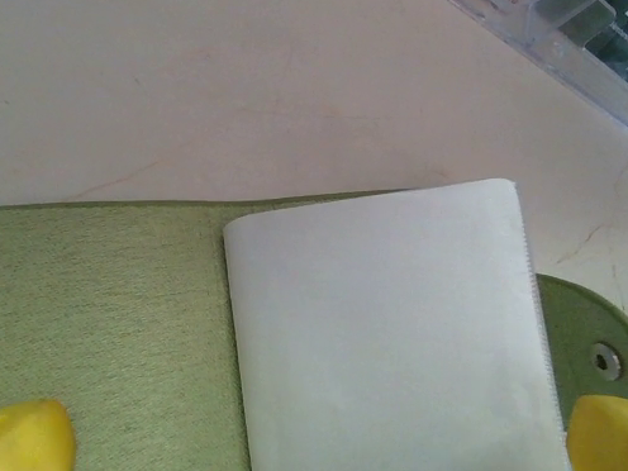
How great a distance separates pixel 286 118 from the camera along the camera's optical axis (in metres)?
0.14

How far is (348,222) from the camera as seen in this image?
0.12 m

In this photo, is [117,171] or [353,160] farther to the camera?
[353,160]

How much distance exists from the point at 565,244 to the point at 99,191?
0.543ft

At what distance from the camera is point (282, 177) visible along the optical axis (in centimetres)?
13.4

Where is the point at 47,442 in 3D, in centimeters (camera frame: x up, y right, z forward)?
(-3.7, -4.7, 8.7)

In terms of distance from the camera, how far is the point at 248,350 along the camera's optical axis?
0.393 feet

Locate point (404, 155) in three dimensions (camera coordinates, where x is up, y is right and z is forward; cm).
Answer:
(2.5, 2.8, 15.7)

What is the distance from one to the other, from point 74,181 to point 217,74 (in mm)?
46

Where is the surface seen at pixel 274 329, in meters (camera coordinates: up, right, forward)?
(-0.022, -0.010, 0.119)

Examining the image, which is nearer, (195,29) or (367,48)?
(195,29)

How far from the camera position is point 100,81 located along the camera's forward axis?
11.4 cm

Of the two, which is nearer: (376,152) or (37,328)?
(37,328)

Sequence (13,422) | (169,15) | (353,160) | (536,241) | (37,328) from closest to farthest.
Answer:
1. (13,422)
2. (37,328)
3. (169,15)
4. (353,160)
5. (536,241)

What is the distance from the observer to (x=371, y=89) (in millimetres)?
154

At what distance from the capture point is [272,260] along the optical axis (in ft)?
0.40

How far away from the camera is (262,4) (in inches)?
5.44

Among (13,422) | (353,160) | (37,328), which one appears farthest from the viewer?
(353,160)

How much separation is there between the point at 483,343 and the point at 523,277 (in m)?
0.02

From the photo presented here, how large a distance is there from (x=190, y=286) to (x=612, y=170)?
0.617 feet

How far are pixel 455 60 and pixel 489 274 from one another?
0.304 ft

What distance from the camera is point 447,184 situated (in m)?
0.16

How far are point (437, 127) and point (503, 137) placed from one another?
0.03 m
